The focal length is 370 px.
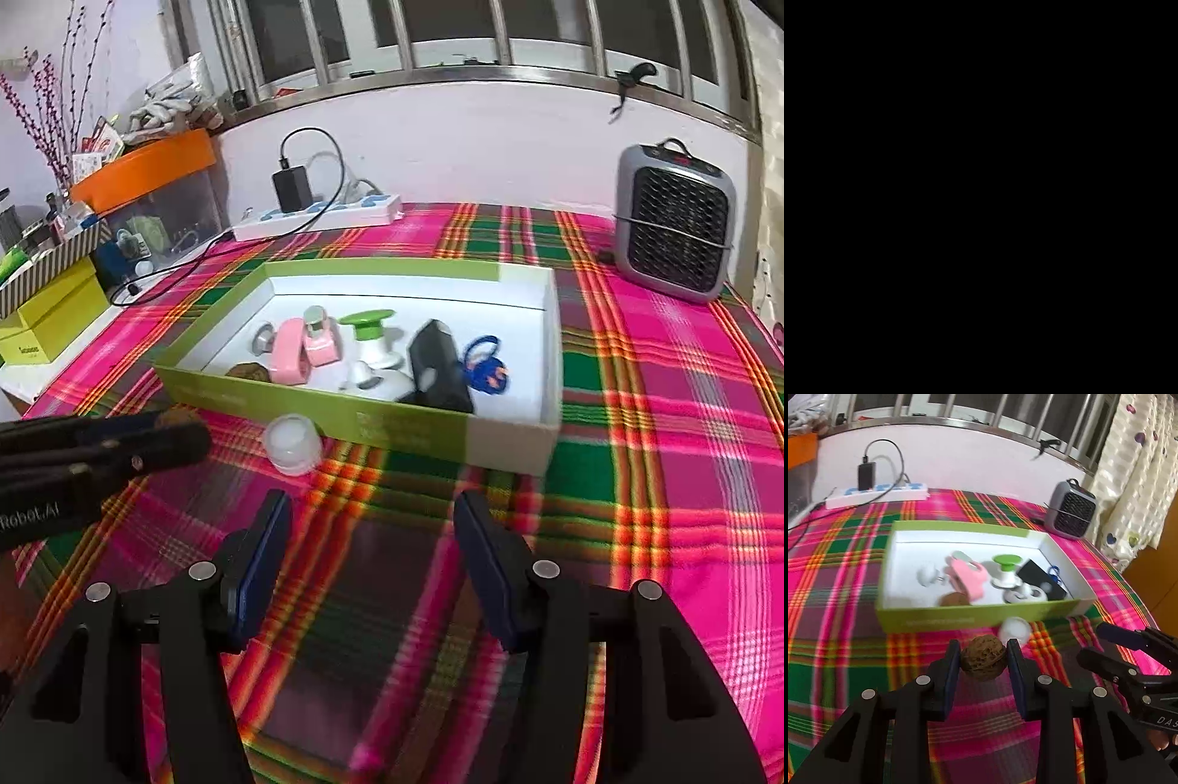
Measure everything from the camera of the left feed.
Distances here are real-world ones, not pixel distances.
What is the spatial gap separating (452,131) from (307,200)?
24.0 centimetres

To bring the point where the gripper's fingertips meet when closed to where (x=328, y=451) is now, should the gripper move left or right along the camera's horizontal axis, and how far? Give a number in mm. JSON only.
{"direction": "left", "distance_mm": 26}

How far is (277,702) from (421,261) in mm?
276

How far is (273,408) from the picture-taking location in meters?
0.191

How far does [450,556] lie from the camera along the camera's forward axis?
139 mm

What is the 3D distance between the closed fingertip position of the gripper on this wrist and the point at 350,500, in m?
0.040

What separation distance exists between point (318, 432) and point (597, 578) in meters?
0.152

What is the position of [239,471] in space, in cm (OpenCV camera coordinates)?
(-8.2, 4.2, 18.3)

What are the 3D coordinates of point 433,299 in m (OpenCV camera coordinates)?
(0.032, -0.072, 0.280)

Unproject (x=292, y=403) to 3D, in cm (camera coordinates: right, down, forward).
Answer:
(-5.0, 0.5, 18.2)

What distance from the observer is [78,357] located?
33.7 cm

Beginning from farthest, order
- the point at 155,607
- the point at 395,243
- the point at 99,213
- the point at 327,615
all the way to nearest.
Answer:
the point at 99,213 → the point at 395,243 → the point at 327,615 → the point at 155,607

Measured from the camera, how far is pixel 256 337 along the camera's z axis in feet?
0.858

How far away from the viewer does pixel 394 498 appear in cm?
16.3

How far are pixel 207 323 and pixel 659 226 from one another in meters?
0.377

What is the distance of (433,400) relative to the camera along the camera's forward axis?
17.4 cm

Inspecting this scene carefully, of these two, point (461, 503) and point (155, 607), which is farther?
point (461, 503)

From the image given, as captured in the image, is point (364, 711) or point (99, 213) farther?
point (99, 213)

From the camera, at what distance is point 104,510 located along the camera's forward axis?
169mm

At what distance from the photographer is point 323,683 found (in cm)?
10.4

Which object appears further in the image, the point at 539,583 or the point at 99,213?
the point at 99,213

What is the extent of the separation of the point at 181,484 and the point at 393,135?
0.537m

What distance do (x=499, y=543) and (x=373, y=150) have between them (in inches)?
22.72

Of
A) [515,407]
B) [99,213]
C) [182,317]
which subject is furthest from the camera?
[99,213]

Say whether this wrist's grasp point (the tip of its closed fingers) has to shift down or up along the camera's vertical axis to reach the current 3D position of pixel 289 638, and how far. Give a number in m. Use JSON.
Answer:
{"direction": "down", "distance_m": 0.056}

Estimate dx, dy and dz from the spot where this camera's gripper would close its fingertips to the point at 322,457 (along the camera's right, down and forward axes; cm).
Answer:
(-2.9, -0.8, 5.7)

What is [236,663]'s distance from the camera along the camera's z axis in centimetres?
10.9
